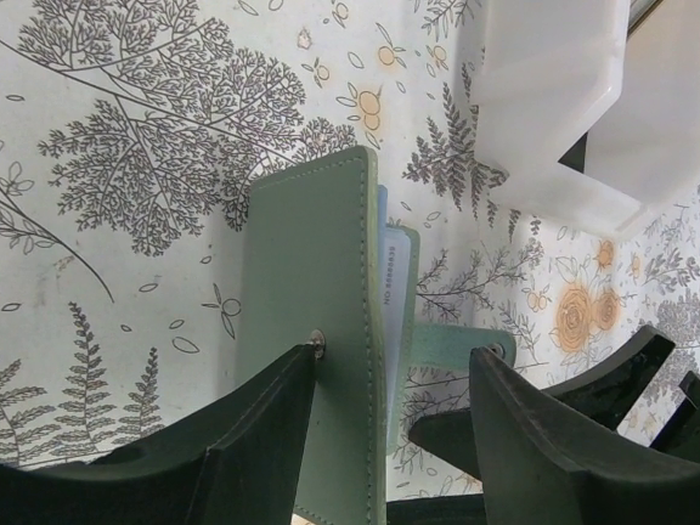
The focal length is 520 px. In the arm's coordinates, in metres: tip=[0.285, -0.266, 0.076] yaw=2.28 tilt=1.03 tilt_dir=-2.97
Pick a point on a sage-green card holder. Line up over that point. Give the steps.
Sage-green card holder: pixel (331, 265)
Going straight down, the gripper lands at: (277, 331)
Error right in the picture ≈ -0.013 m (as if seen from straight overhead; perspective puts the point's pixel right of the landing spot)
Error up in the picture ≈ 0.025 m
Picture right, in the arm's axes = (cos(yaw), sin(yaw)) = (cos(2.28), sin(2.28)) = (-0.651, 0.759)
Picture up, in the arm's axes = (-sin(yaw), cos(yaw)) = (-0.759, -0.651)
Move = error right × picture right + error up × picture up = -0.013 × (-0.651, 0.759) + 0.025 × (-0.759, -0.651) = (-0.011, -0.026) m
New position = tip + move = (0.285, -0.266) + (-0.011, -0.026) = (0.274, -0.292) m
Distance to move = √((-0.011)² + (-0.026)²) = 0.028 m
Already lined up (within 0.02 m)? 0.028 ≥ 0.02, so no
